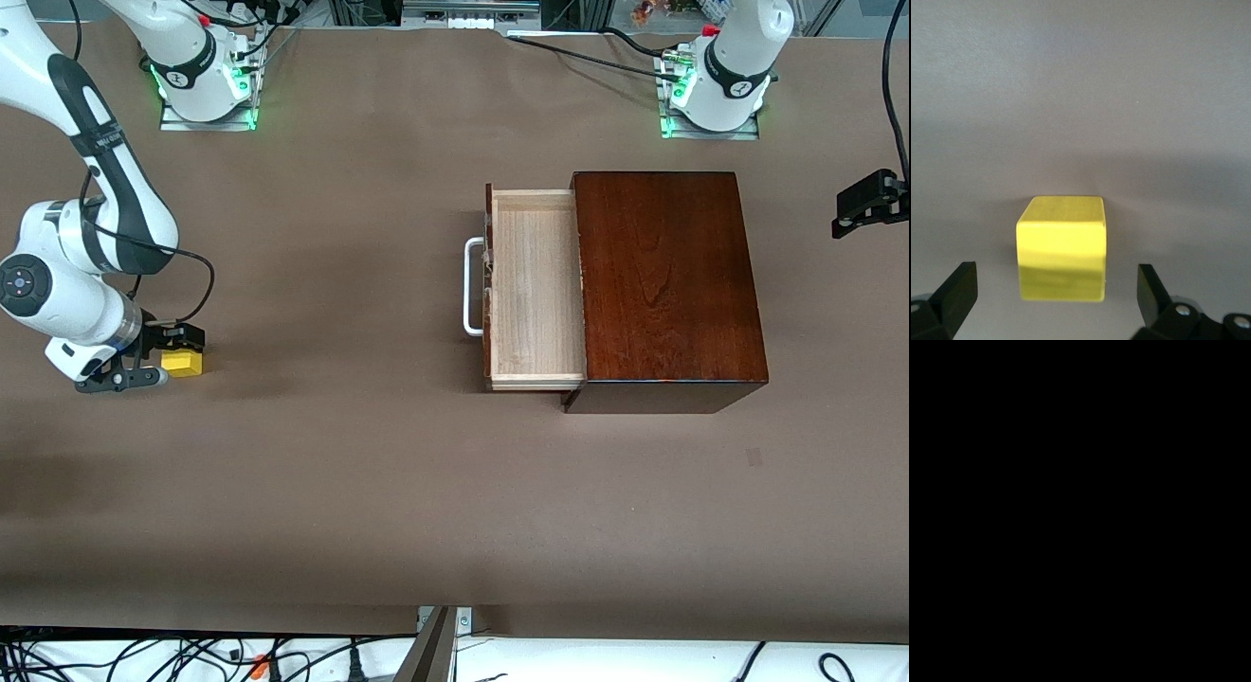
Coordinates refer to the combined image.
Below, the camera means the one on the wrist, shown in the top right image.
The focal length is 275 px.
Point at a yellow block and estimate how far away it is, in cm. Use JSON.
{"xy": [1060, 248], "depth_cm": 15.3}
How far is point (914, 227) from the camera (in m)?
0.209
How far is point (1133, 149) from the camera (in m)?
0.189
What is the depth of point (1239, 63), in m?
0.174
